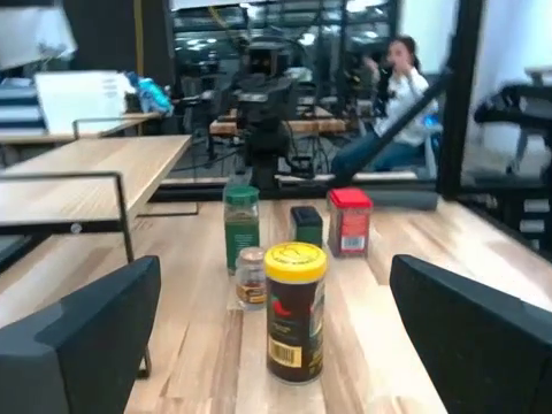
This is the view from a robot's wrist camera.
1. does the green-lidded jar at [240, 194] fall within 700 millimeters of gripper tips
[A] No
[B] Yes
B
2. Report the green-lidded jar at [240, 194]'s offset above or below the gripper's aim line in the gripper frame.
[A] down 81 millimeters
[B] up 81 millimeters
A
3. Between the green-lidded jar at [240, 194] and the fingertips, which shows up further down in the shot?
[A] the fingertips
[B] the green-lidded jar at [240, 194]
A
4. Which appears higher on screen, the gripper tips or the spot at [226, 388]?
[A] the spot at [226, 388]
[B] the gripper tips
B
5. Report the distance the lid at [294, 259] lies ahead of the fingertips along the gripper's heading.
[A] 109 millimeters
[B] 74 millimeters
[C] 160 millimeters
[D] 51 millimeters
C
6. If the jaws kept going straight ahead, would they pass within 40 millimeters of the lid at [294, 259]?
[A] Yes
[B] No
B
